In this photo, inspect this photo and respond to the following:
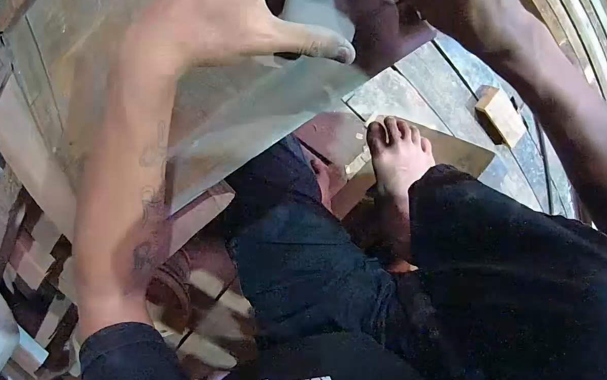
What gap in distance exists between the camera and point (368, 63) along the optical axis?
0.23 m

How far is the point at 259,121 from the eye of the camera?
247 mm

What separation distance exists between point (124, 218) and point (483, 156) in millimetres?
559

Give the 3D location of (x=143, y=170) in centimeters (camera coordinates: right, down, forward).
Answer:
(-10.8, -1.2, 19.2)

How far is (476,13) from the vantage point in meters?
0.14

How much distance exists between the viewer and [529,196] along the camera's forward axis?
1.12 metres

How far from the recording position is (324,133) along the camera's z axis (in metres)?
0.96

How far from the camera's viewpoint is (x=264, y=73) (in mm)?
225

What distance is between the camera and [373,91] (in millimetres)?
918

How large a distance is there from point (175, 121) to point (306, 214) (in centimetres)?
23.6

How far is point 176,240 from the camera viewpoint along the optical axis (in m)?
0.29

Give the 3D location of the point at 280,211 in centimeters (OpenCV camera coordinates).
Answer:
(-3.1, 3.0, 42.8)

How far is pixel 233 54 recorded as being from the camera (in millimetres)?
180

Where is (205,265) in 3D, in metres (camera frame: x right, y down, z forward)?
(-0.348, 0.275, 1.069)
